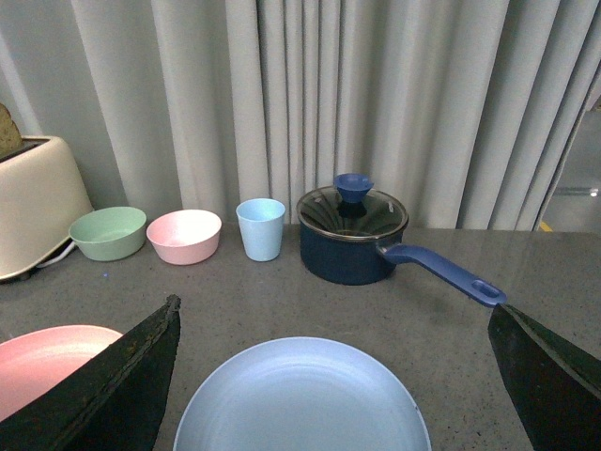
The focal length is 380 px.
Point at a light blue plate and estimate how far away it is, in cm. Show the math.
Location: (302, 399)
Edges: (195, 393), (408, 393)
Size in pixels = 408 - 195 = 213 px
Physical size ≈ 20.6 cm
Distance from the camera = focal length × physical size / size in pixels = 380 × 20.6 / 213 = 36.8 cm
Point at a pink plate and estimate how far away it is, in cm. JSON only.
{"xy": [47, 361], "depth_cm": 41.1}
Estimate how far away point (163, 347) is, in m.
0.087
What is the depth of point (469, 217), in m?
0.714
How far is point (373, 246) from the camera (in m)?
0.516
